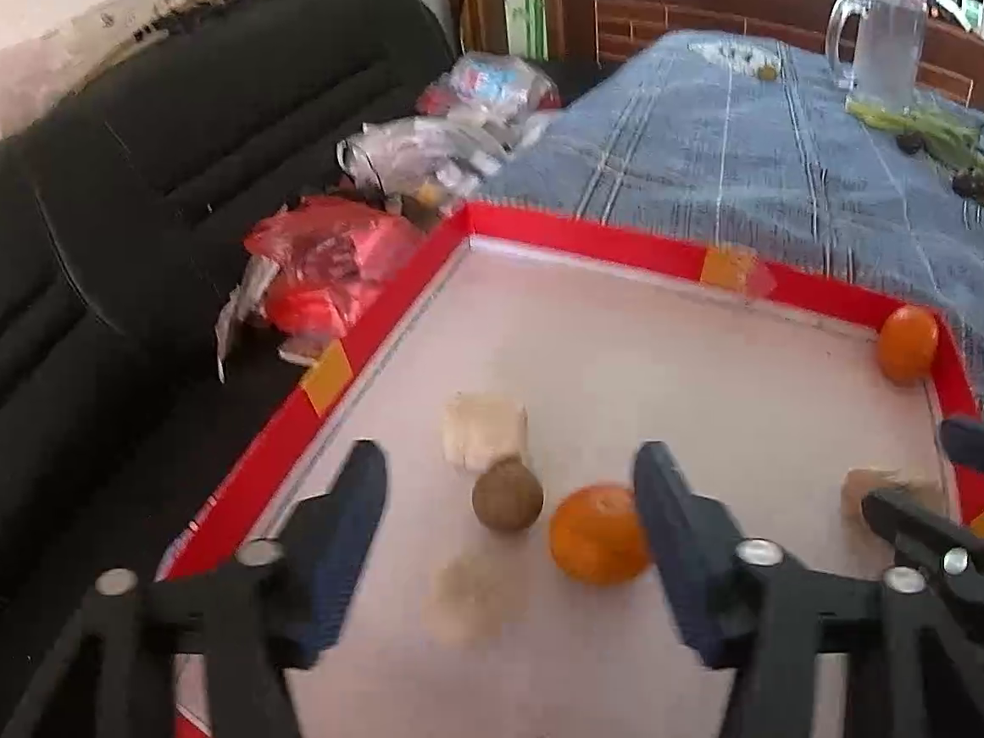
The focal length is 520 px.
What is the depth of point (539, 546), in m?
0.15
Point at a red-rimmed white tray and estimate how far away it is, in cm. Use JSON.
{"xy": [601, 238], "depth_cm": 25.1}
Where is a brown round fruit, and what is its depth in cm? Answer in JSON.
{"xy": [508, 496], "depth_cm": 14.7}
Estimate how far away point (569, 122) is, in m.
0.40
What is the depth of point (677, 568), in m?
0.07
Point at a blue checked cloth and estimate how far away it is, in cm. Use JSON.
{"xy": [728, 149], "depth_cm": 37.7}
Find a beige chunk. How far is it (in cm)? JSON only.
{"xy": [486, 433], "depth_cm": 16.2}
